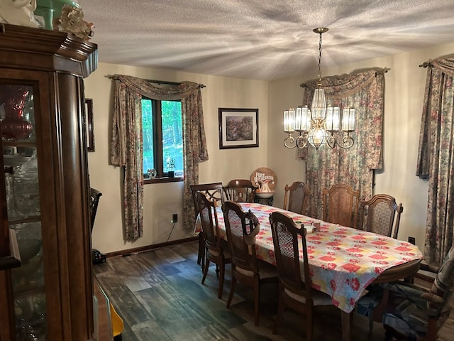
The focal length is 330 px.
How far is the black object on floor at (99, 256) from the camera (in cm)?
425.4
